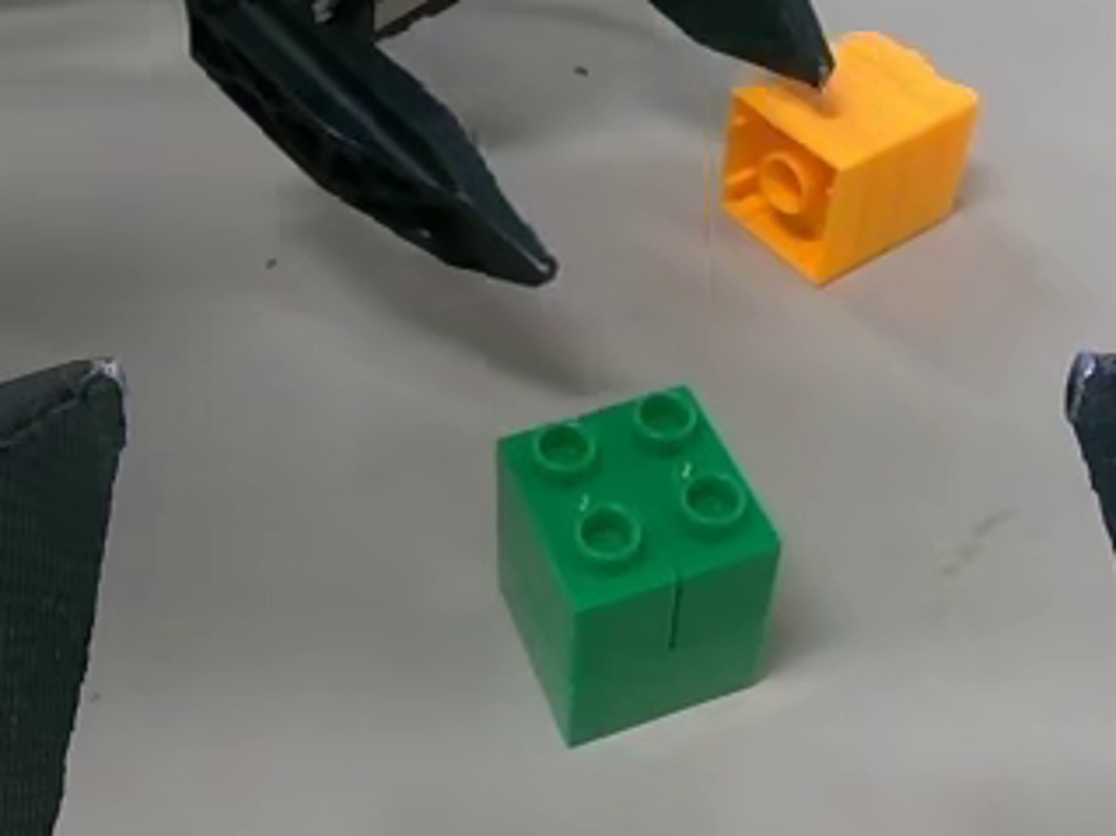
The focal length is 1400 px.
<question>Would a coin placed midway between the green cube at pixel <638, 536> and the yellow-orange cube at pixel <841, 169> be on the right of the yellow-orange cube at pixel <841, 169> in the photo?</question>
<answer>No</answer>
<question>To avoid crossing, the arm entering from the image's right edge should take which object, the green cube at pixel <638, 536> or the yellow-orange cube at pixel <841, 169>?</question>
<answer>The yellow-orange cube</answer>
